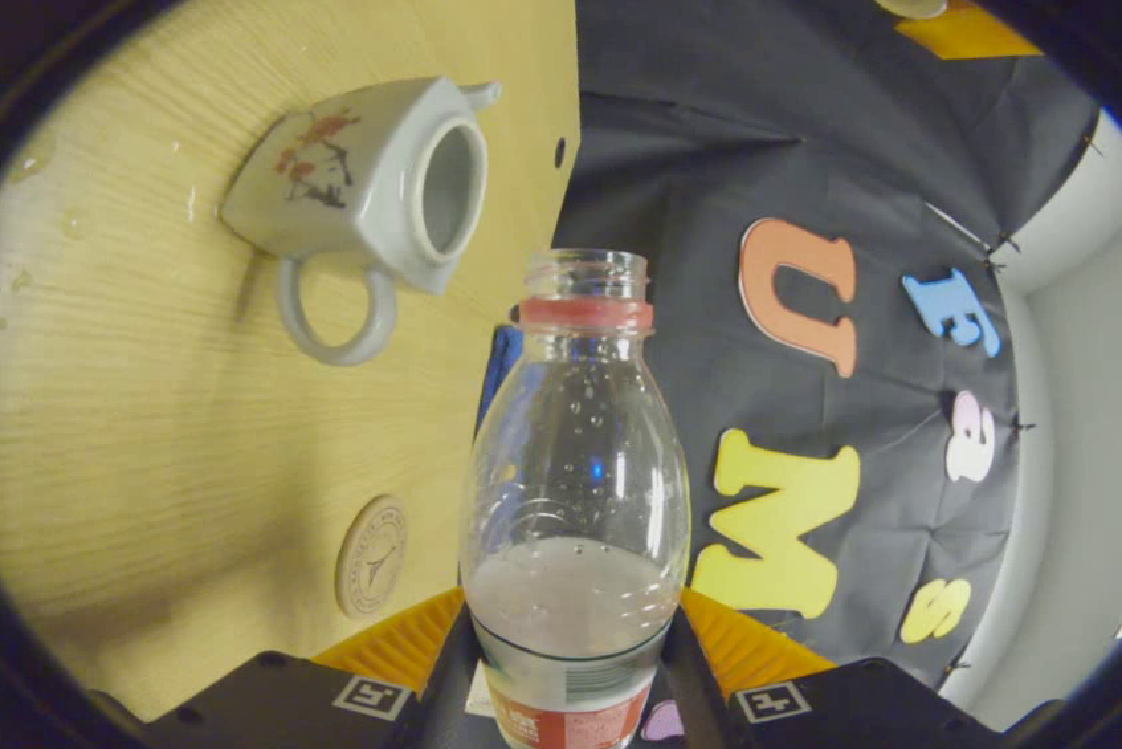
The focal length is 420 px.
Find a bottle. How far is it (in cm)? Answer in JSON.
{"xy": [576, 528], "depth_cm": 9.3}
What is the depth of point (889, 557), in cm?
61.8
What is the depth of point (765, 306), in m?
0.684
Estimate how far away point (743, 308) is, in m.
0.678
